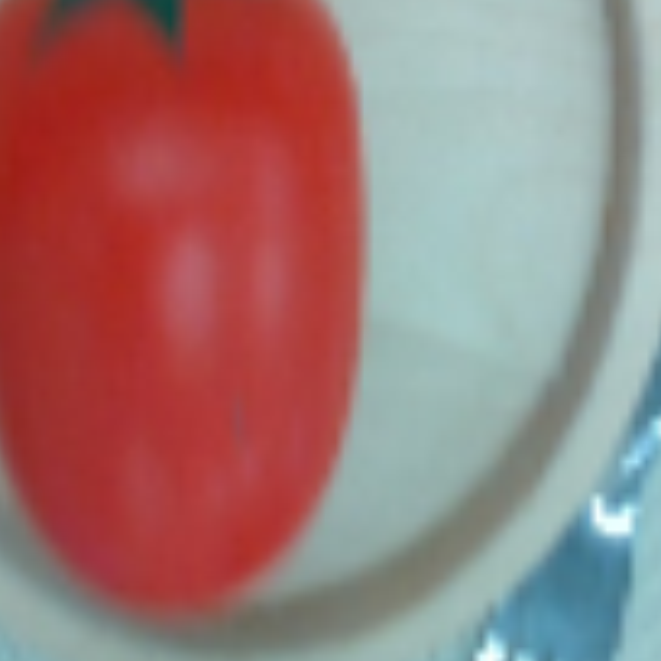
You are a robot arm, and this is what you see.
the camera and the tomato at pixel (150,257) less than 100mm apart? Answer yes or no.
No
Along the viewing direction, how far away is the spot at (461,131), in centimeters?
The camera is 19.2cm from the spot at (461,131).
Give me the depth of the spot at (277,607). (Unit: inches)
The spot at (277,607) sits about 8.2in away.
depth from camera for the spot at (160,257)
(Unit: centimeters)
Its depth is about 14.9cm.
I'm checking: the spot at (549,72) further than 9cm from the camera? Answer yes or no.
Yes
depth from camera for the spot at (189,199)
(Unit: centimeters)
Maybe 14.9cm.
